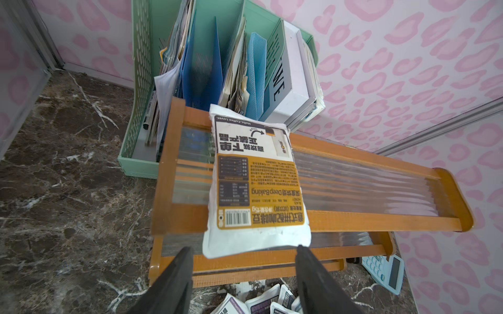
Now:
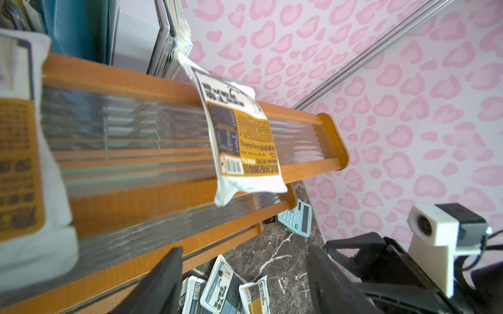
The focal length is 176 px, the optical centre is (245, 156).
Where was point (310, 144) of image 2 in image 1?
[421, 198]
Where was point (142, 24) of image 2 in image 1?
[299, 97]
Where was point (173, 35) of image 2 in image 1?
[315, 102]
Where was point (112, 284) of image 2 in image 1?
[257, 262]
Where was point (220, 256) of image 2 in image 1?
hidden
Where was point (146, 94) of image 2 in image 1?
[316, 152]
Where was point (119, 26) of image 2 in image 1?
[285, 98]
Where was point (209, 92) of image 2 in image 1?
moved
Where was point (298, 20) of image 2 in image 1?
[413, 70]
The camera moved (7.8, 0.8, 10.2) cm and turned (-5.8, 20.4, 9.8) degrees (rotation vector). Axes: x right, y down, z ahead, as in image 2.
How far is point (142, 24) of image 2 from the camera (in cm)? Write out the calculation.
Same point in image 1: (299, 97)
Lens distortion: small, but non-square pixels can throw off triangulation
Depth by eye ~ 19.6 cm
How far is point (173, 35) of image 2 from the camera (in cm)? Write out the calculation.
Same point in image 1: (315, 102)
Lens distortion: small, but non-square pixels can throw off triangulation
Depth by eye ~ 21.7 cm
